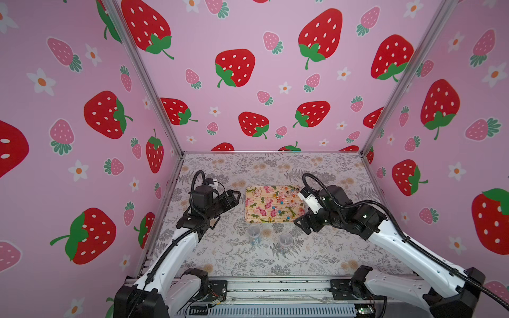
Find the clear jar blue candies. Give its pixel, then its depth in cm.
(255, 235), 79.4 cm
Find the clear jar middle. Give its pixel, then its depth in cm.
(286, 239), 91.4 cm
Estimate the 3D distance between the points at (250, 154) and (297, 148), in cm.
30.3
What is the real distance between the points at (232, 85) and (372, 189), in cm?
92.0
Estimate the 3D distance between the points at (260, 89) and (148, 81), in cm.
52.0
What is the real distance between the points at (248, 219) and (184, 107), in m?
0.679
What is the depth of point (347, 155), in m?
1.237
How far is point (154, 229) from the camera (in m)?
0.972
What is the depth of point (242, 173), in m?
1.137
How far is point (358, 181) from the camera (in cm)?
110.2
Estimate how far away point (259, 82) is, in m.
0.937
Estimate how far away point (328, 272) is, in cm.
80.0
